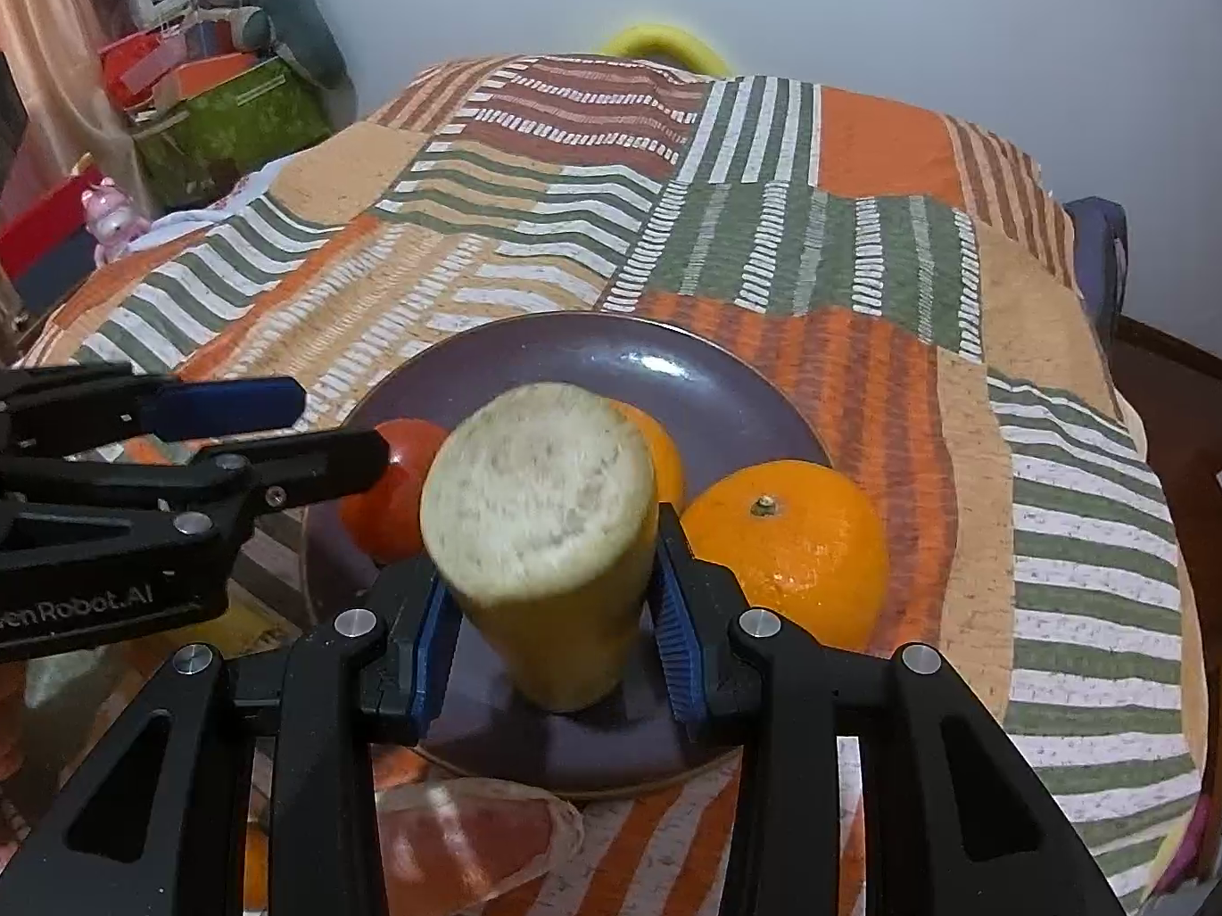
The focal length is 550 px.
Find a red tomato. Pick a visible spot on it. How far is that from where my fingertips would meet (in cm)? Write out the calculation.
Where the fingertips would meet: pixel (554, 538), depth ≈ 12.9 cm
Red tomato: pixel (380, 517), depth ≈ 15.2 cm
Ahead = object depth - fingertip depth = 15.2 - 12.9 = 2.3 cm
Right of the fingertips ≈ -5.0 cm
Down from the fingertips ≈ 0.2 cm
Distance = sqrt(ahead^2 + right^2 + down^2) = sqrt(2.3^2 + (-5.0)^2 + 0.2^2) = 5.5 cm
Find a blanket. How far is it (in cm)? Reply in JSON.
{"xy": [880, 255], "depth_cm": 26.5}
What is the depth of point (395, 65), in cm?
127.9
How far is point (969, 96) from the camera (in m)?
0.807
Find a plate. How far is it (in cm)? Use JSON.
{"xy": [727, 420], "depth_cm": 20.9}
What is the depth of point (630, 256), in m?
0.319
